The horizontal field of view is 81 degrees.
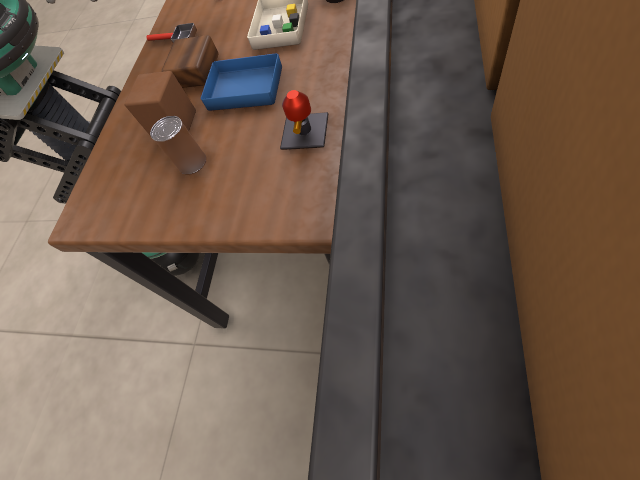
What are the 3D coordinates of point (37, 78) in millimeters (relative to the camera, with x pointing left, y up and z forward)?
(810, 463, 1068)

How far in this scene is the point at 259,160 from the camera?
0.819 meters

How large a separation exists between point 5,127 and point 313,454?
1.278 metres

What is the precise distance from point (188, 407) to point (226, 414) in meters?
0.158

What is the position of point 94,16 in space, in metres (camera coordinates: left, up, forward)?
(1.834, 1.818, 3.031)

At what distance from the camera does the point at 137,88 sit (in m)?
0.833

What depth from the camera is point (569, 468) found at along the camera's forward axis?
0.223 metres

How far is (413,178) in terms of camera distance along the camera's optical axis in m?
0.417

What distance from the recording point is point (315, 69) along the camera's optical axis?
925 mm

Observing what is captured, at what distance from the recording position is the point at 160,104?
0.805 meters

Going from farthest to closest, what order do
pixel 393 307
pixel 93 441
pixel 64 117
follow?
pixel 93 441 > pixel 64 117 > pixel 393 307

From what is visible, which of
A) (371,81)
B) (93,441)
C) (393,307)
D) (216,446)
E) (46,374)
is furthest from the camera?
(46,374)

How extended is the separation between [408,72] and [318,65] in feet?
1.631

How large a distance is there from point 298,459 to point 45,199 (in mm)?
1966

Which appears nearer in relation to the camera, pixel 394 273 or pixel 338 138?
pixel 394 273

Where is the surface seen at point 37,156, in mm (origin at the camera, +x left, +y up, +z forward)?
(936, 277, 1235)

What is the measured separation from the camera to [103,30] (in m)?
2.891

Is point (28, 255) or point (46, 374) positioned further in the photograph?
point (28, 255)

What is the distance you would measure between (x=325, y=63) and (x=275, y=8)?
31.4 centimetres

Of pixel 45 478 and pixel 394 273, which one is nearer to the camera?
pixel 394 273

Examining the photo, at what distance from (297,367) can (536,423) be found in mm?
1182

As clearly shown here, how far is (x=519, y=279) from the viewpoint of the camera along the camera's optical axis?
0.321 meters

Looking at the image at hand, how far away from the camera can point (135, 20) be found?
2863 mm
